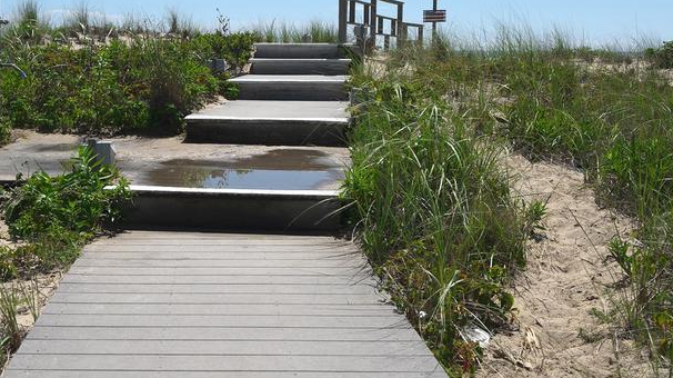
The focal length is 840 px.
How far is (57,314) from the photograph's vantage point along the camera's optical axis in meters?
3.51

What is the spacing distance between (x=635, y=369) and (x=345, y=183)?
2.02 meters

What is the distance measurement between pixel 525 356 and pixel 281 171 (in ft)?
8.60

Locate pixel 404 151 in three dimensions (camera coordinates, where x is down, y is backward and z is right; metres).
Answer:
(-0.22, -4.88, 0.38)

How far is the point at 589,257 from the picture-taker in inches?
189

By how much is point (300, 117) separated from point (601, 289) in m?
3.99

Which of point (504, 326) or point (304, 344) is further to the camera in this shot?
point (504, 326)

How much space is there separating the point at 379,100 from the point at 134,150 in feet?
6.79

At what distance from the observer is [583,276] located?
15.1ft

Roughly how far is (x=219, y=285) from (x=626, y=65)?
8807mm

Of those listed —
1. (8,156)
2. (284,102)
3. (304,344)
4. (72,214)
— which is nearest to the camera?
(304,344)

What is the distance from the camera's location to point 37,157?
614 cm

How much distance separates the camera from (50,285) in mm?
4077

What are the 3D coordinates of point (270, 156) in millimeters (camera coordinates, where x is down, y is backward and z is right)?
(-266, -6759, -540)

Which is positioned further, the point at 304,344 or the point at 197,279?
the point at 197,279

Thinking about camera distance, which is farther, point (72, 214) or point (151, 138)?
point (151, 138)

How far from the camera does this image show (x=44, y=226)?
4.75 metres

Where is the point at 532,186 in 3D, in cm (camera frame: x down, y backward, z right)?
(-3, -578, 128)

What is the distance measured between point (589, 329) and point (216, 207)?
88.8 inches

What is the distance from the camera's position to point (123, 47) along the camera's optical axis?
9674 millimetres

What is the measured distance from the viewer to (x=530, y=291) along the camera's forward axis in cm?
445

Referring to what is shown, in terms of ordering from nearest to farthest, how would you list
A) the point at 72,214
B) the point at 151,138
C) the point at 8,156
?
1. the point at 72,214
2. the point at 8,156
3. the point at 151,138

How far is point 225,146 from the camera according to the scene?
7281mm
